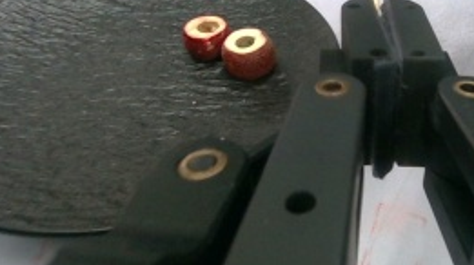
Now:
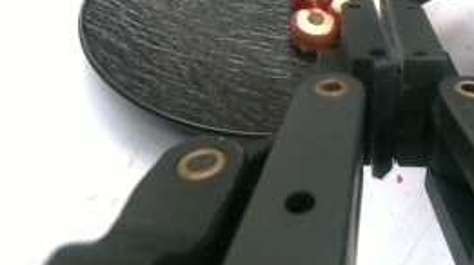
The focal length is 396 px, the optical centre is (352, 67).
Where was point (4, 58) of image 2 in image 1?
out of view
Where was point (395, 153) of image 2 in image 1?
on the gripper
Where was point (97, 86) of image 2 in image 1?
out of view
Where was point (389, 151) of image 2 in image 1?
on the gripper
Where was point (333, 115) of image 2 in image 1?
on the gripper
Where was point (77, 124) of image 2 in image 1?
out of view
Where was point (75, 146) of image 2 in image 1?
out of view
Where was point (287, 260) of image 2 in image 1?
on the gripper
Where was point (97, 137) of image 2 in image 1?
out of view
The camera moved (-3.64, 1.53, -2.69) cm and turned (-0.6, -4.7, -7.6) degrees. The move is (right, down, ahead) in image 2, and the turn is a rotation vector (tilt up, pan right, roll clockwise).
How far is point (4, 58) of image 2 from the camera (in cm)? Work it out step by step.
Same point in image 1: out of view, so can't triangulate
Depth by eye ≈ 21.1 cm
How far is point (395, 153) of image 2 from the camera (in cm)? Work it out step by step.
Same point in image 1: it moves with the camera, so can't triangulate
Depth by eye ≈ 9.8 cm
